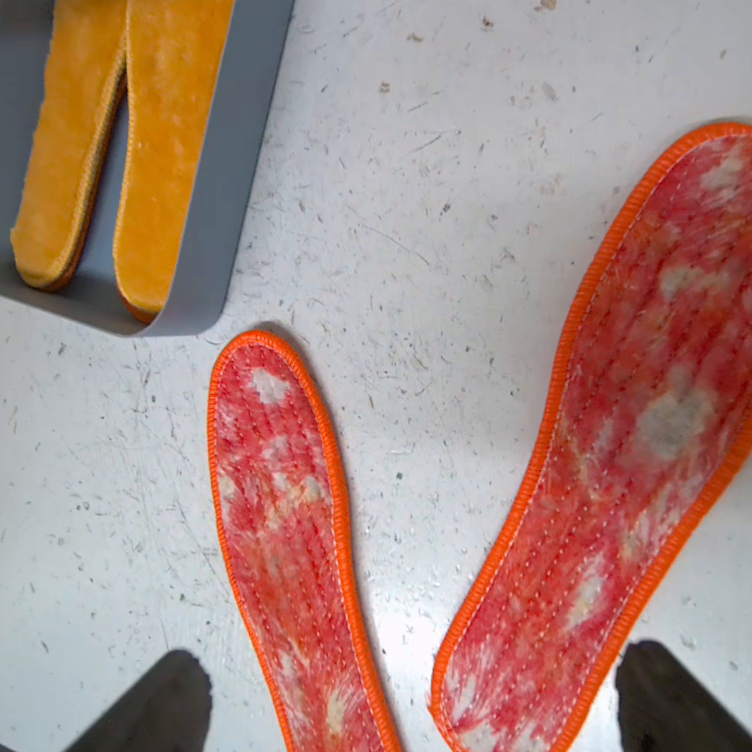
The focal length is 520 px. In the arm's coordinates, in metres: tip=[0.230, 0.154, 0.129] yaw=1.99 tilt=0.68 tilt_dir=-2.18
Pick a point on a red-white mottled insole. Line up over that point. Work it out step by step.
Red-white mottled insole: pixel (693, 299)
Going straight down, the gripper lands at: (520, 558)
Error right in the picture ≈ 0.062 m
Error up in the picture ≈ 0.090 m
Picture right, in the arm's axes = (cos(yaw), sin(yaw)) = (cos(1.99), sin(1.99)) = (-0.407, 0.913)
Picture up, in the arm's axes = (-sin(yaw), cos(yaw)) = (-0.913, -0.407)
Move = error right × picture right + error up × picture up = 0.062 × (-0.407, 0.913) + 0.090 × (-0.913, -0.407) = (-0.107, 0.020) m
Target = tip + move = (0.230, 0.154) + (-0.107, 0.020) = (0.123, 0.174) m
Length of the move = √((-0.107)² + 0.020²) = 0.109 m
Lined up already (within 0.02 m)? 0.109 ≥ 0.02, so no
